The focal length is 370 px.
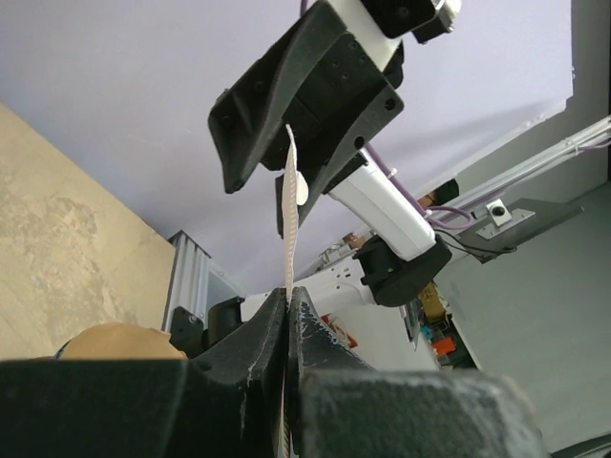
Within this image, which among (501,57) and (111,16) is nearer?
(111,16)

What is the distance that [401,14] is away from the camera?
22.7 centimetres

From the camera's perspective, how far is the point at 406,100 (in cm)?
74.6

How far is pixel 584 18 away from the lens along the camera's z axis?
219.3cm

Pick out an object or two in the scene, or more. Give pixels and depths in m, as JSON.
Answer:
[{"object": "filter", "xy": [289, 219], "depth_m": 0.138}]

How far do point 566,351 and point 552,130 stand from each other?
1563mm

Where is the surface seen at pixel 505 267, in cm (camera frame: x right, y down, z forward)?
(164.7, 29.9, 311.2)

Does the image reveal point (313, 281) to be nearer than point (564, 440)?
Yes

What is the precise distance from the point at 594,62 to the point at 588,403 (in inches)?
86.73

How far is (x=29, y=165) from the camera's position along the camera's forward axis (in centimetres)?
54.1

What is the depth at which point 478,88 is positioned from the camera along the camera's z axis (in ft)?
2.530

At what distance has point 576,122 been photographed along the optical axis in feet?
8.528

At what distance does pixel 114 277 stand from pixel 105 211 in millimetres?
130

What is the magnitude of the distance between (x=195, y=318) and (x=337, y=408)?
28.28 inches

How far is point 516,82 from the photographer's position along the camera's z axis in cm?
78.5

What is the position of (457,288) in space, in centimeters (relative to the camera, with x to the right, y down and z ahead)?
(126.9, 48.5, 318.4)

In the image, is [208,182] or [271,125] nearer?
[271,125]

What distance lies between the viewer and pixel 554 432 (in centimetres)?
238.2
